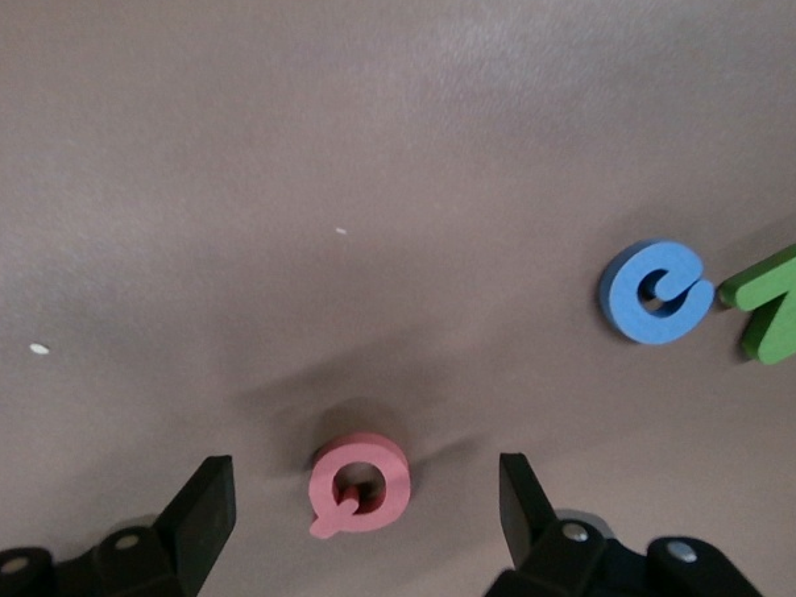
The distance from the fingertips to the blue letter located at 655,268 is 4.3 inches.
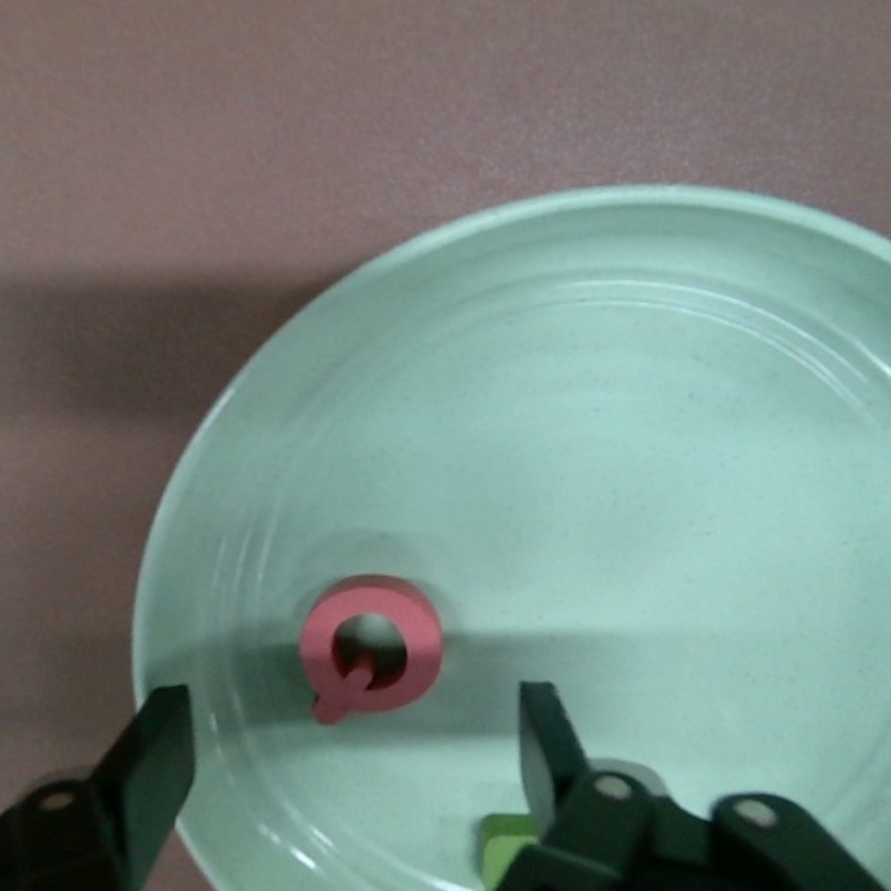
The distance from the fingertips to the green plate located at 663,431 is 3.7 inches.
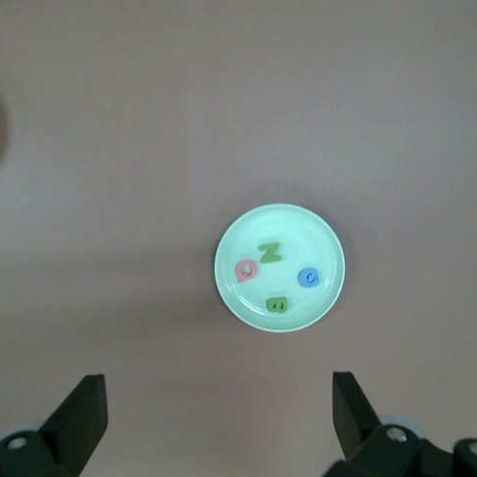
The distance from the fingertips to the green plate located at 278,267 is 17.7 inches.
